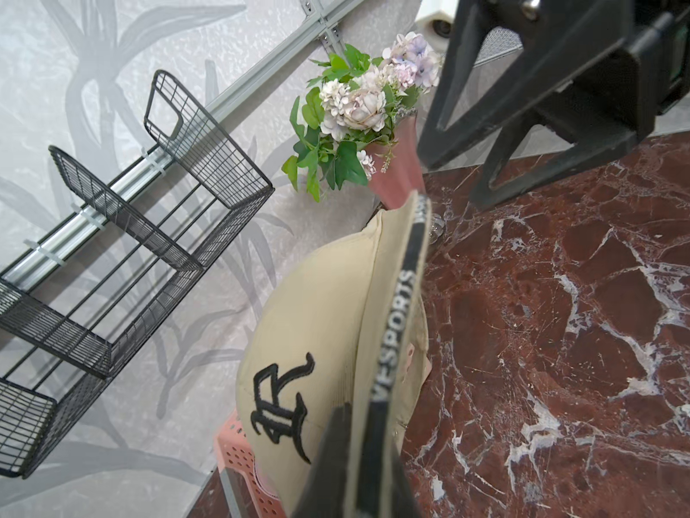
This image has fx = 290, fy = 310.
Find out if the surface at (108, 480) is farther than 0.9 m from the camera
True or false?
false

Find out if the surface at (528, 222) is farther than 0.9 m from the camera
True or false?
false

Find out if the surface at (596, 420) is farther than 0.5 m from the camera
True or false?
false

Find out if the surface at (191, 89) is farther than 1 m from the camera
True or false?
false

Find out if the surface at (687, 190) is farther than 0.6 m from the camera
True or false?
false

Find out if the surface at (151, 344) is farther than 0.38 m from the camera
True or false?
true

